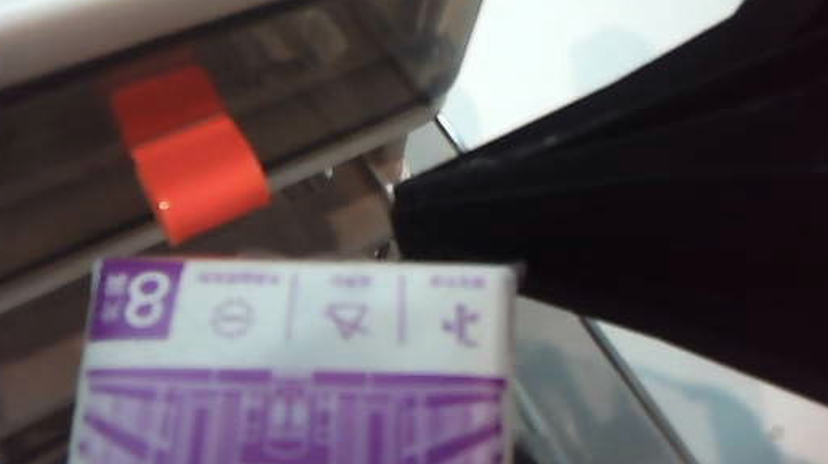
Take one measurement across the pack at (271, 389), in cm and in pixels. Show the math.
Actual span ≈ 4.5 cm
Edges: (79, 387), (511, 393)
Span in pixels = sqrt((511 - 79)^2 + (393 - 387)^2) = 432 px
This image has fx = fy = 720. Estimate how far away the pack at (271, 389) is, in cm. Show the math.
Depth = focal length * actual span / span in pixels = 720 * 4.5 / 432 = 7.5 cm
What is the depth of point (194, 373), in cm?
7.5
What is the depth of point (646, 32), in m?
0.33
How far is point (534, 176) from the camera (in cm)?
10.7
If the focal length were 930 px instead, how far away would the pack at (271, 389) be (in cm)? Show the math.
Depth = focal length * actual span / span in pixels = 930 * 4.5 / 432 = 9.7 cm
